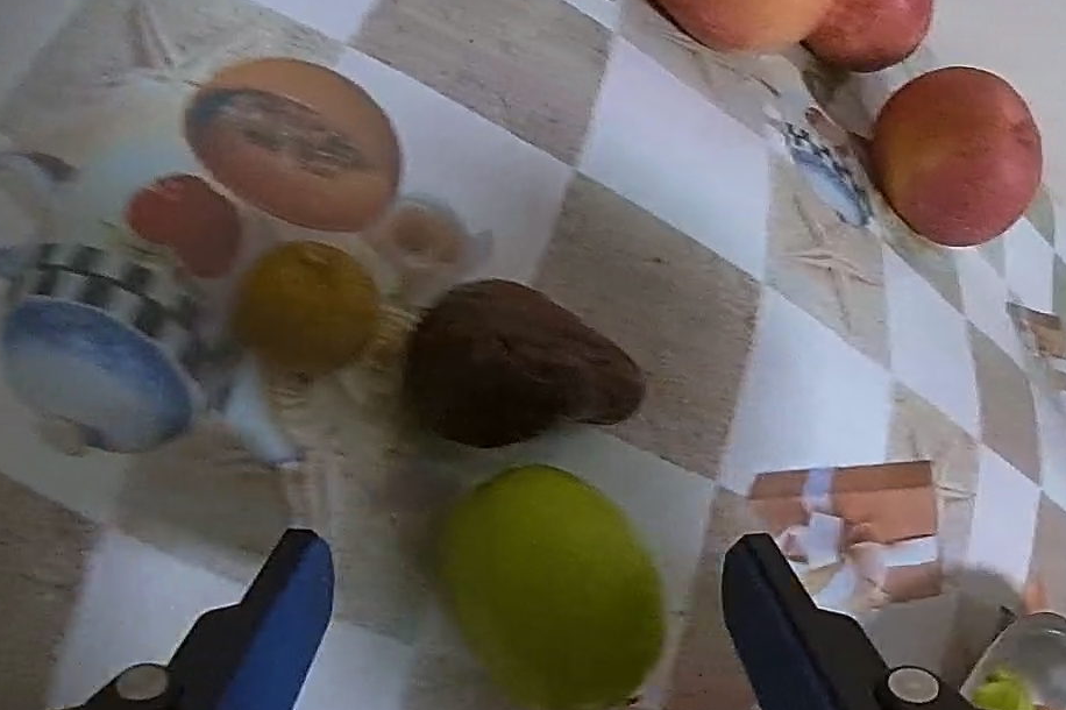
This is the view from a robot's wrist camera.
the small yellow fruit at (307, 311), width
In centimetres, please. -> 2.6 centimetres
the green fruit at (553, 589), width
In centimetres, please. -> 3.6 centimetres
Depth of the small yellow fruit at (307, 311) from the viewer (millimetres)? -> 124 millimetres
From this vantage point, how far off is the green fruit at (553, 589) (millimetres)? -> 118 millimetres
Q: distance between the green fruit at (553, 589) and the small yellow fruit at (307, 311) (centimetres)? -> 6.5 centimetres
